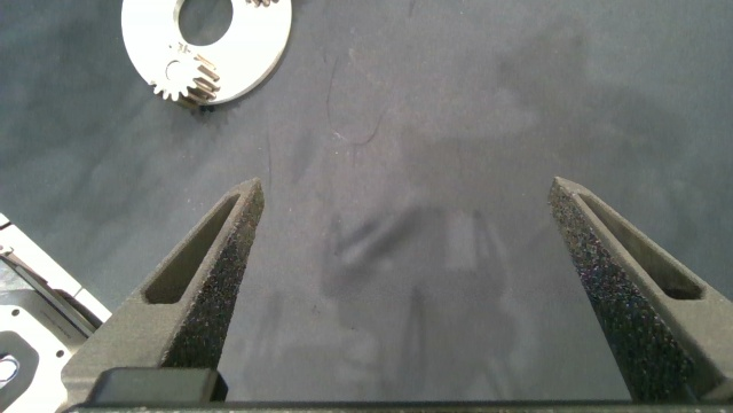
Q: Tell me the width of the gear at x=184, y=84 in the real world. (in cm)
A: Edge to edge, the gear at x=184, y=84 spans 5cm.
